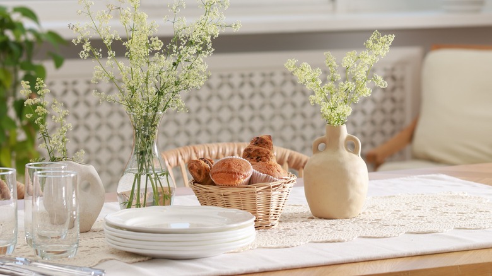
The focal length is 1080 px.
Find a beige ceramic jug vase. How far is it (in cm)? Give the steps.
Pixel: (335, 176)
Edge pixels: (335, 218), (337, 126)
Apparent span = √((337 − 335)² + (218 − 126)²) = 92 px
True span ≈ 17.7 cm
Depth = focal length × true span / apparent span = 1080 × 17.7 / 92 = 207.8 cm
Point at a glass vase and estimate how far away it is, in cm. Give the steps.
Pixel: (145, 167)
Edge pixels: (144, 207), (146, 113)
Apparent span = √((146 − 144)² + (207 − 113)²) = 94 px
True span ≈ 17.1 cm
Depth = focal length × true span / apparent span = 1080 × 17.1 / 94 = 196.5 cm
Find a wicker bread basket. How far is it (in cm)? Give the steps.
Pixel: (250, 198)
Edge pixels: (195, 195), (286, 201)
Apparent span = √((286 − 195)² + (201 − 195)²) = 91 px
True span ≈ 16.7 cm
Depth = focal length × true span / apparent span = 1080 × 16.7 / 91 = 198.2 cm
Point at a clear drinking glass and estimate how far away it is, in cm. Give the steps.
Pixel: (55, 214)
Edge pixels: (55, 171), (55, 258)
Apparent span = 258 − 171 = 87 px
True span ≈ 14.2 cm
Depth = focal length × true span / apparent span = 1080 × 14.2 / 87 = 176.3 cm
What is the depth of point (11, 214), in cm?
177.8
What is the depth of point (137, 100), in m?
1.949
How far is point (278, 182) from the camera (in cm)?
197.6
